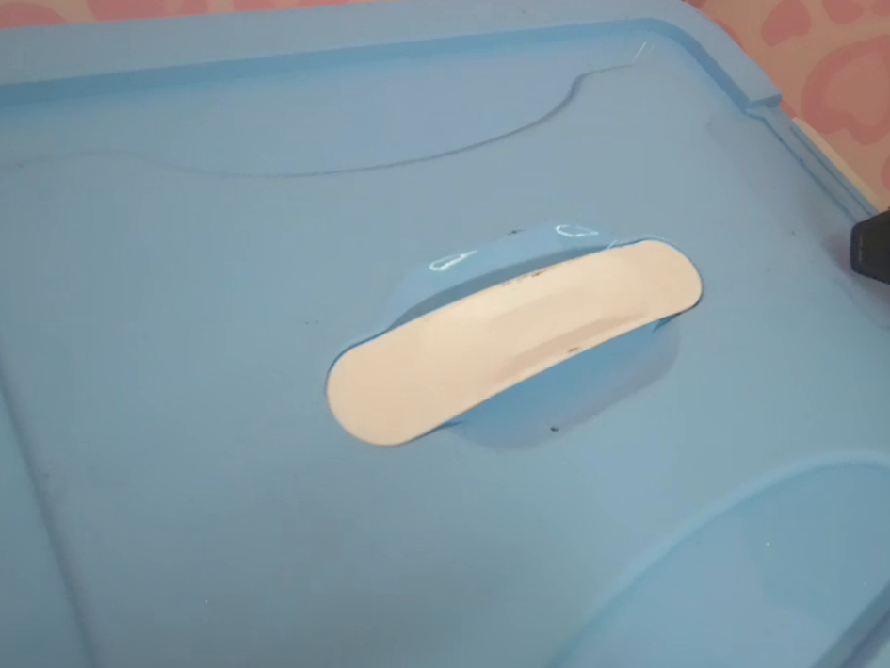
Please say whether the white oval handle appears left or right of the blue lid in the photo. Right.
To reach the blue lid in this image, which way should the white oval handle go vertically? Down.
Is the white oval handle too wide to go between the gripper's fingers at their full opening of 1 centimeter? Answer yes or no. Yes.
